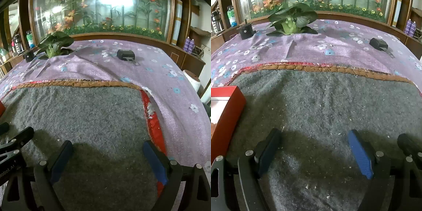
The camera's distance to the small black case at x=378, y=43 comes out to 25.9 centimeters.
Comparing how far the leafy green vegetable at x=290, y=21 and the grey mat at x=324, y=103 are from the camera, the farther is the leafy green vegetable.
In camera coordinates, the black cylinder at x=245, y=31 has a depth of 31.4 centimeters.
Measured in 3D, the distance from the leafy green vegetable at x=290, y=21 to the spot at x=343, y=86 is 26.9 centimeters.
